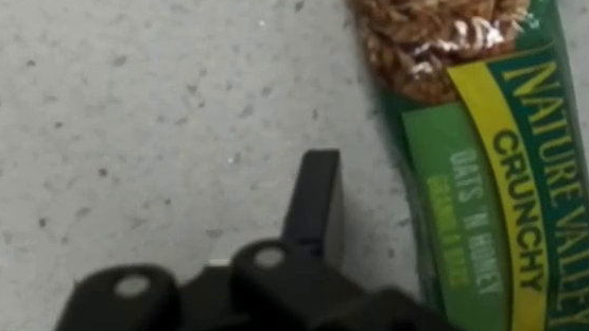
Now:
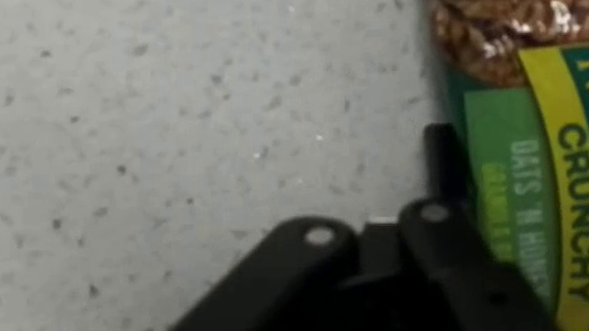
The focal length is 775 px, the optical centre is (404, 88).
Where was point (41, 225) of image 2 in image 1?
[28, 223]
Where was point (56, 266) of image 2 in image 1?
[42, 262]
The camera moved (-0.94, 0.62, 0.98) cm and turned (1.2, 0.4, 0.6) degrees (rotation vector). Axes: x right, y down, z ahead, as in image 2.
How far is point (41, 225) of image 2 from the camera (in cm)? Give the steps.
Same point in image 1: (28, 223)
Lens distortion: small
With the camera's turn undone = (28, 223) rotated by (-1.2, -0.4, -0.6) degrees = (21, 244)
Shift in x = 21 - 41 = -20 px
Pixels from centre = 21 - 404 = -383 px
Depth = (focal length * move right - pixels from centre * move ahead) / shift = (775 * (-0.94) - (-383) * 0.98) / (-20) = (-728.5 - (-375.34)) / (-20) = -353.16 / (-20) = 17.7 cm
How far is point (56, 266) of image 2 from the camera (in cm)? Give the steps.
Same point in image 1: (42, 262)
Lens distortion: small
With the camera's turn undone = (42, 262) rotated by (-1.2, -0.4, -0.6) degrees = (35, 284)
Shift in x = 35 - 56 = -21 px
Pixels from centre = 35 - 404 = -369 px
Depth = (focal length * move right - pixels from centre * move ahead) / shift = (775 * (-0.94) - (-369) * 0.98) / (-21) = (-728.5 - (-361.62)) / (-21) = -366.88 / (-21) = 17.5 cm
